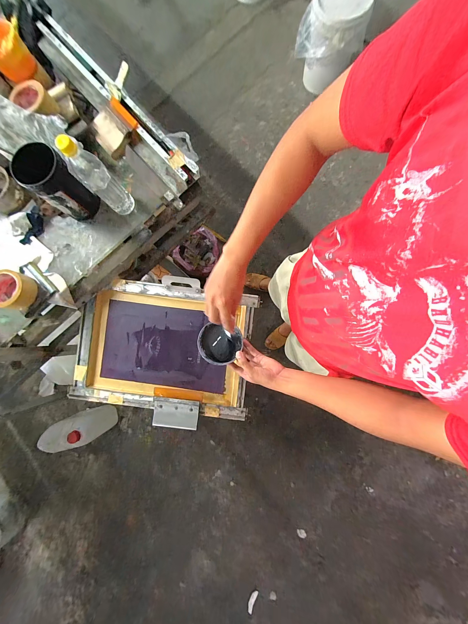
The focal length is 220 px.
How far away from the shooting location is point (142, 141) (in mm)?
644

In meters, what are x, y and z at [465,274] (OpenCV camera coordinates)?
(0.184, -0.030, 0.178)

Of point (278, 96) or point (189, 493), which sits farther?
point (278, 96)

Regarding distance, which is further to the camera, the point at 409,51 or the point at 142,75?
the point at 142,75

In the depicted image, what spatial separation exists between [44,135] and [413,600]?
7.749 ft

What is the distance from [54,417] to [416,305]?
6.054 feet

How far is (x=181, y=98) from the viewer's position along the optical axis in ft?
4.48

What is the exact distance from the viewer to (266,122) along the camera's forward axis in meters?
1.45

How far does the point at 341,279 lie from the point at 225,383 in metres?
0.54

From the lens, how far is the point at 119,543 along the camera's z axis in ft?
4.25

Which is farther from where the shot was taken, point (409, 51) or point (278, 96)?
point (278, 96)

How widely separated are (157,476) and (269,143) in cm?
215.7

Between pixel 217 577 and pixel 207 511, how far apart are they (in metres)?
0.36

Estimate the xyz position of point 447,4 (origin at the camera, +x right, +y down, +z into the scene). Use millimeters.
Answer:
(148, -214, 156)

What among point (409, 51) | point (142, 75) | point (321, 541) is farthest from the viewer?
point (142, 75)

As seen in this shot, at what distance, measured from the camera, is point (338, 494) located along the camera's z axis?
1216mm

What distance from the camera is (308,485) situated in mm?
1231

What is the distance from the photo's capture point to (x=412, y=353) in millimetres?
233

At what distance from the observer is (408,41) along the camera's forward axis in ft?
0.62

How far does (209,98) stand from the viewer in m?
1.38

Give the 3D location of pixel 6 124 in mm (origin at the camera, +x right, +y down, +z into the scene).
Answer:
(-538, -443, 530)

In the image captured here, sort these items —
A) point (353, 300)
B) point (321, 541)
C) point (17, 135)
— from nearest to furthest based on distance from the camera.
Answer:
point (353, 300) < point (17, 135) < point (321, 541)

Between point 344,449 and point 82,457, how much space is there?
4.988ft
